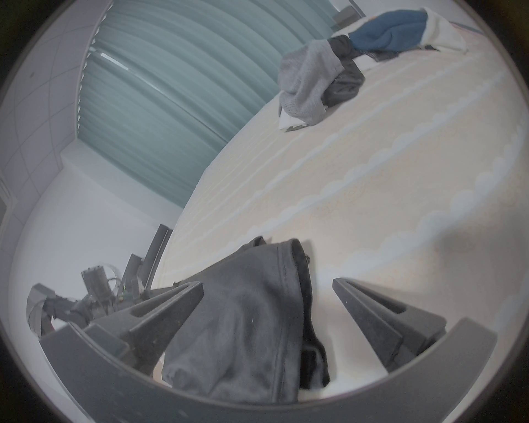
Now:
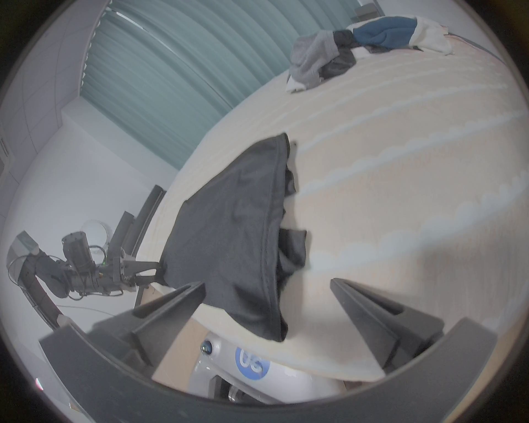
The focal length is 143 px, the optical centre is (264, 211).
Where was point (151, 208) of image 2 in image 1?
[158, 248]
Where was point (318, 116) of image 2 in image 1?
[343, 195]
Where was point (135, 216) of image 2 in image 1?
[143, 258]
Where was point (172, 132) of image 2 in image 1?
[172, 171]
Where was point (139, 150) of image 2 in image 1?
[142, 191]
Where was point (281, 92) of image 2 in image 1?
[274, 128]
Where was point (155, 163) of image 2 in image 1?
[159, 203]
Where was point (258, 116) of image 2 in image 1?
[249, 164]
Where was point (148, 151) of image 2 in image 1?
[151, 191]
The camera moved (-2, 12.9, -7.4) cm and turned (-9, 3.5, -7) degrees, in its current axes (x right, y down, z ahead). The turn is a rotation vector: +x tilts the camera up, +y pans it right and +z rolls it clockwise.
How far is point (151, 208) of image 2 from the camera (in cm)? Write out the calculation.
In image 1: (158, 248)
Lens distortion: too large to triangulate
Depth by eye ≈ 192.0 cm
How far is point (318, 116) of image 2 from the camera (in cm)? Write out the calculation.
In image 1: (343, 195)
Lens distortion: too large to triangulate
Depth by eye ≈ 19.6 cm
